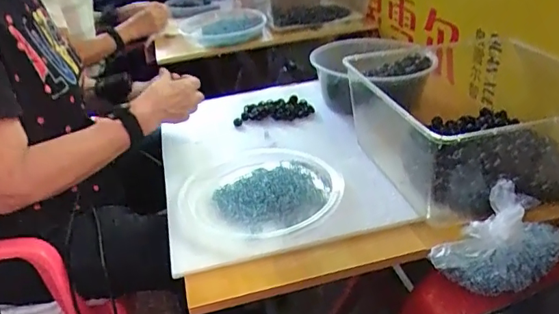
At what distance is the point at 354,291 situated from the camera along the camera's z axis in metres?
0.91

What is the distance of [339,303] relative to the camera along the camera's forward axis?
92.2cm

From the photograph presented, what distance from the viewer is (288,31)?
1.37 m

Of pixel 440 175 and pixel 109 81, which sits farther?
pixel 109 81

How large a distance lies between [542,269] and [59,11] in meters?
1.20

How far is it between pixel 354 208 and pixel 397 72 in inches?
13.73

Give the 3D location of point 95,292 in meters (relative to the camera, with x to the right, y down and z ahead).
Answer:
(-0.303, 0.223, 0.801)

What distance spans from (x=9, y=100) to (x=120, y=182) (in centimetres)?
26.4

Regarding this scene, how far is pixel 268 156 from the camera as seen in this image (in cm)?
80.1

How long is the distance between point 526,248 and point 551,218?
0.302 feet

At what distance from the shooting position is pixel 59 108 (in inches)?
31.33

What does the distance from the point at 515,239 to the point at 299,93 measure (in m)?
0.56

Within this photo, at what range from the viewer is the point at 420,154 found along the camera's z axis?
2.394 ft

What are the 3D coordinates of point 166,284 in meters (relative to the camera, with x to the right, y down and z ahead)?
(-0.189, 0.214, 0.816)

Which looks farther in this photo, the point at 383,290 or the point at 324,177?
the point at 383,290

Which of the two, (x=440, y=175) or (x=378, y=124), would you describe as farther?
(x=378, y=124)

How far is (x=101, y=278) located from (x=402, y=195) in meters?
0.50

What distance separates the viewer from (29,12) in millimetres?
757

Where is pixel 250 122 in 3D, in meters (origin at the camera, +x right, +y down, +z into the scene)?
(-0.058, -0.070, 0.982)

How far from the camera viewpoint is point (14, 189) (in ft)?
2.16

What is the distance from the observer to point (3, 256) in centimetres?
71.4

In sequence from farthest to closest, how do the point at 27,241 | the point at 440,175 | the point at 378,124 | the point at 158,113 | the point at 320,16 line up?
1. the point at 320,16
2. the point at 378,124
3. the point at 158,113
4. the point at 27,241
5. the point at 440,175

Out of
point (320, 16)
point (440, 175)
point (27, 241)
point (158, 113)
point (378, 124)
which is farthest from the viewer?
point (320, 16)
